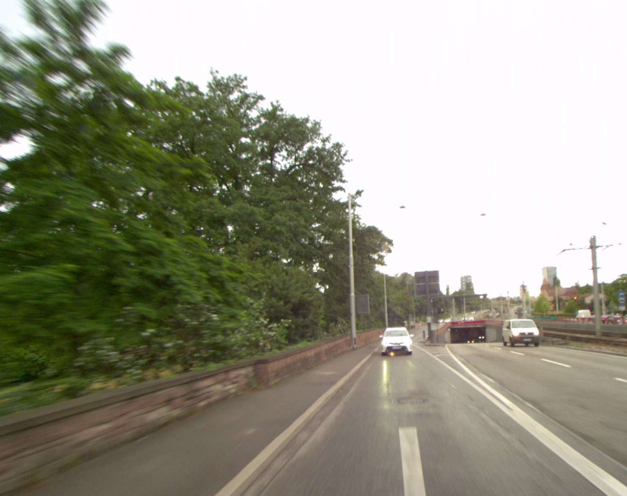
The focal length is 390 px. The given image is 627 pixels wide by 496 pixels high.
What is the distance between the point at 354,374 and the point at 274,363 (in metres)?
3.35

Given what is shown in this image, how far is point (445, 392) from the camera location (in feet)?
26.6

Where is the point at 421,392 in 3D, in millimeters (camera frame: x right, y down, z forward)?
(2492, 3311, 8370)

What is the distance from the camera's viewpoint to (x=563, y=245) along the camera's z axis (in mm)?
28880

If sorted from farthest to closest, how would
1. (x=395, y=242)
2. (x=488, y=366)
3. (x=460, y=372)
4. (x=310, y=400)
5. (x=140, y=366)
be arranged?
(x=395, y=242)
(x=488, y=366)
(x=460, y=372)
(x=140, y=366)
(x=310, y=400)

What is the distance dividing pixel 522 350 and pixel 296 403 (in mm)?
14468

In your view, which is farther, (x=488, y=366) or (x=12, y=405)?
(x=488, y=366)

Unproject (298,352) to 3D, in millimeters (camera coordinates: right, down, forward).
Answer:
(-454, 3598, 13512)

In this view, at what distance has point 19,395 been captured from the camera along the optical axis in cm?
810

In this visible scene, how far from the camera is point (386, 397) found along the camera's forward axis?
8.64 m

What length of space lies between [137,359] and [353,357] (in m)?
12.5

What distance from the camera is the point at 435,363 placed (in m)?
14.6

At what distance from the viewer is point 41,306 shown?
908 cm

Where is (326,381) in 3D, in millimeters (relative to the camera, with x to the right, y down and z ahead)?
(400, 3914, 11250)

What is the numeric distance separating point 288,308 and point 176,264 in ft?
26.5

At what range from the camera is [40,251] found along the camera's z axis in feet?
34.1

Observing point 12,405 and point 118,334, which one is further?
point 118,334

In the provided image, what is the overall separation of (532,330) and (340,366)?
1651 centimetres

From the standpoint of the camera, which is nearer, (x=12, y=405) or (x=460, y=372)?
(x=12, y=405)

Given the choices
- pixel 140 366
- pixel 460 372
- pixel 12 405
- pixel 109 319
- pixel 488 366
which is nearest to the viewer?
pixel 12 405

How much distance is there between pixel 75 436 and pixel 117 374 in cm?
409

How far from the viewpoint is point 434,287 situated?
45.9 metres

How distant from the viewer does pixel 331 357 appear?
18693 millimetres
